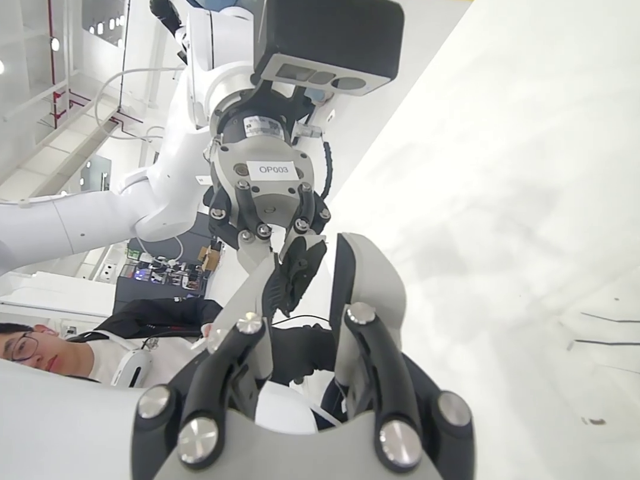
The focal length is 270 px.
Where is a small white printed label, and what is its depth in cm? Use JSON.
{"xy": [276, 168], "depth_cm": 18.9}
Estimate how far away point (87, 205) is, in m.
0.404
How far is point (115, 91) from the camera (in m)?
5.603
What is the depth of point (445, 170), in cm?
35.3
